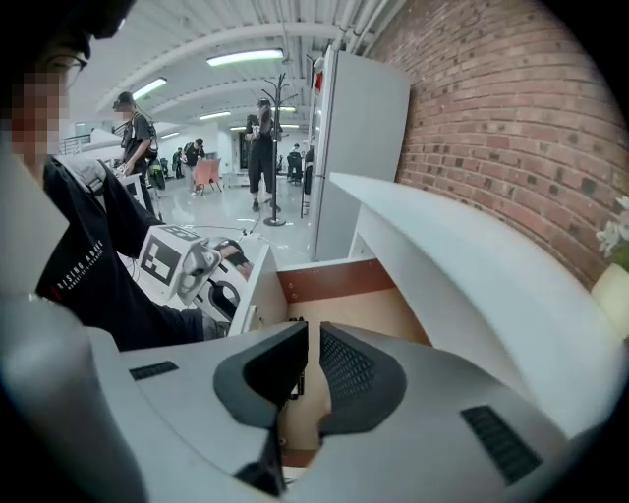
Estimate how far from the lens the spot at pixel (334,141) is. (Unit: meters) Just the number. 0.78
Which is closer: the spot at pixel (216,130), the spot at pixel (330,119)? spot at pixel (330,119)
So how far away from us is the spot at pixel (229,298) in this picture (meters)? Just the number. 0.21
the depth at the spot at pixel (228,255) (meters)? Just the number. 0.19
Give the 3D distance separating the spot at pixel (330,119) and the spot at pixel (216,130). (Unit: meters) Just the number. 5.13
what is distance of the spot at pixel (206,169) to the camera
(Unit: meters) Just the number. 2.83
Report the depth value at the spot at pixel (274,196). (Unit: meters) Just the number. 1.75
